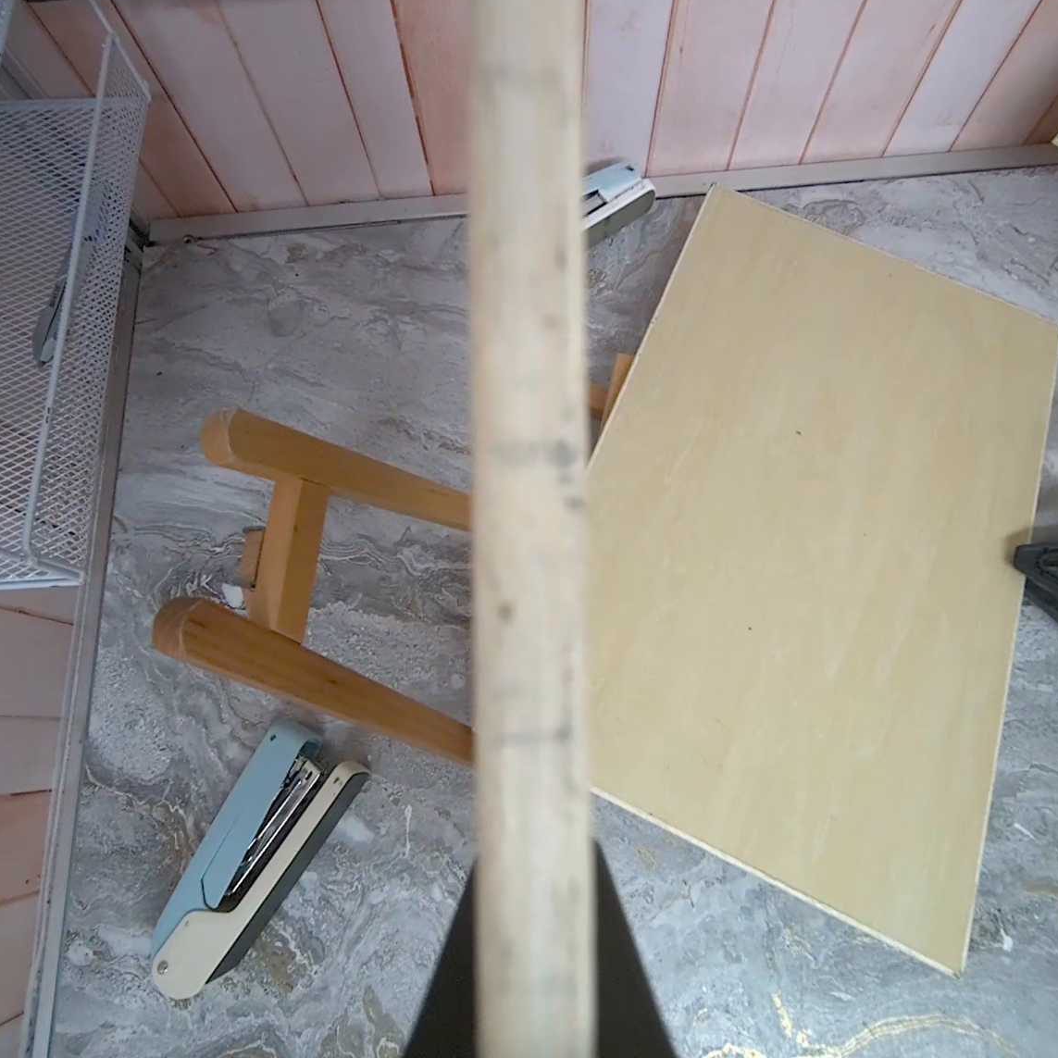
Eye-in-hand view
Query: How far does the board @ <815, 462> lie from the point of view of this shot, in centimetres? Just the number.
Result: 42.0
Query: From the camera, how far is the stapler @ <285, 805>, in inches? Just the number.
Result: 15.5
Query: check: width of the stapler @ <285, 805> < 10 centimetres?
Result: Yes.
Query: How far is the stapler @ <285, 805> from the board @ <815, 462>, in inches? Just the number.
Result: 15.9
